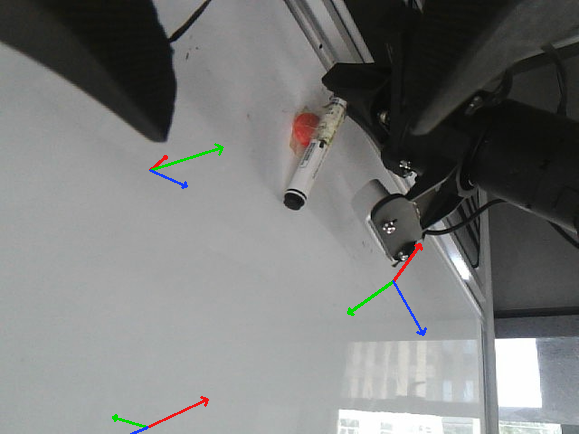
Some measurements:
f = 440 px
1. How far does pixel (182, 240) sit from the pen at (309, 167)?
132 mm
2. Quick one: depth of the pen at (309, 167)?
325 mm
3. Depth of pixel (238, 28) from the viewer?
297 mm
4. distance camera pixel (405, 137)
284 mm
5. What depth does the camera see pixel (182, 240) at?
226 mm
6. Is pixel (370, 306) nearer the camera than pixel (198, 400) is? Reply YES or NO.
NO
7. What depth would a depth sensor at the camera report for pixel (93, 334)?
180 mm
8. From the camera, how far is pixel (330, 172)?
380 mm
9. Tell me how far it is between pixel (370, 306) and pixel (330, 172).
129 mm
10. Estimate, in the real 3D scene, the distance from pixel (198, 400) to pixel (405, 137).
197 mm
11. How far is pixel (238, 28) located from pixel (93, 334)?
216 mm
